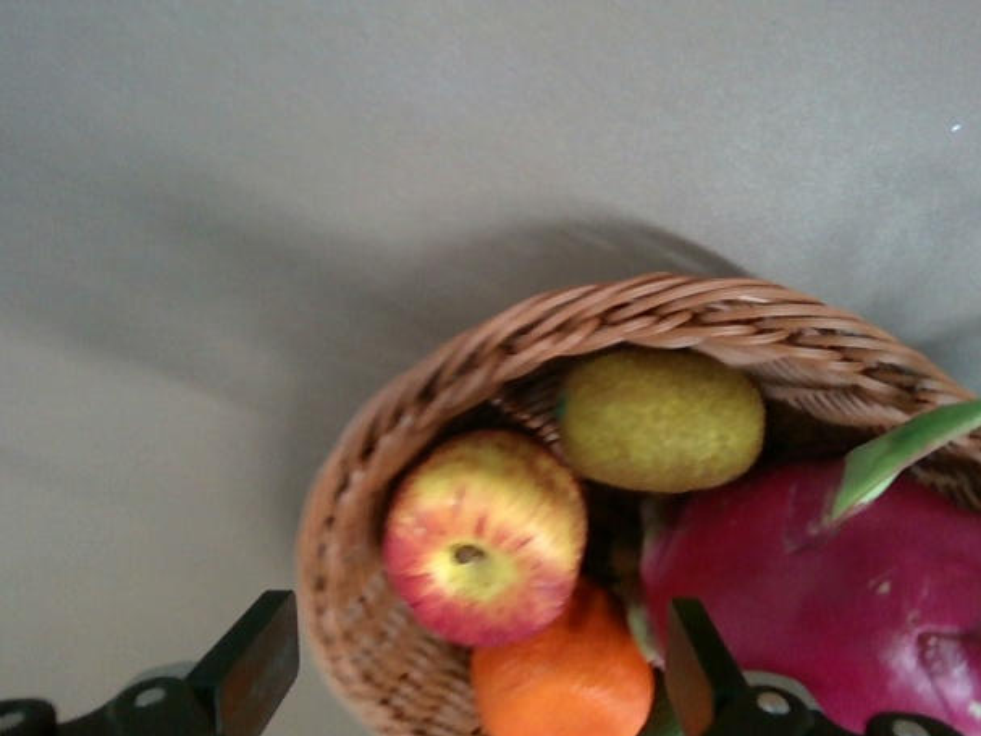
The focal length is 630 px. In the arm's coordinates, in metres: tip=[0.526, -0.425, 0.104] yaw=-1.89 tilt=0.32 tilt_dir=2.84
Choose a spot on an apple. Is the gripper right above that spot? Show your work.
Apple: at (487, 529)
Where the gripper would land: (488, 545)
Error right in the image ≈ 0.000 m
Error up in the image ≈ 0.006 m
Image right, in the arm's axes = (cos(yaw), sin(yaw)) = (cos(-1.89), sin(-1.89)) = (-0.314, -0.949)
Image up, in the arm's axes = (-sin(yaw), cos(yaw)) = (0.949, -0.314)
Move = error right · image right + error up · image up = 0.000 · (-0.314, -0.949) + 0.006 · (0.949, -0.314) = (0.006, -0.002) m
Goal = tip + move = (0.526, -0.425) + (0.006, -0.002) = (0.532, -0.427) m
Distance to move = √(0.006² + (-0.002)²) = 0.006 m
Lined up (within 0.02 m)? 0.006 < 0.02, so yes
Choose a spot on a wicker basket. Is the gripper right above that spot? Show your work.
Wicker basket: at (828, 368)
Where the gripper would land: (488, 545)
Error right in the image ≈ 0.102 m
Error up in the image ≈ 0.055 m
Image right, in the arm's axes = (cos(yaw), sin(yaw)) = (cos(-1.89), sin(-1.89)) = (-0.314, -0.949)
Image up, in the arm's axes = (-sin(yaw), cos(yaw)) = (0.949, -0.314)
Move = error right · image right + error up · image up = 0.102 · (-0.314, -0.949) + 0.055 · (0.949, -0.314) = (0.020, -0.114) m
Goal = tip + move = (0.526, -0.425) + (0.020, -0.114) = (0.546, -0.539) m
Distance to move = √(0.020² + (-0.114)²) = 0.116 m
Lined up (within 0.02 m)? 0.116 ≥ 0.02, so no
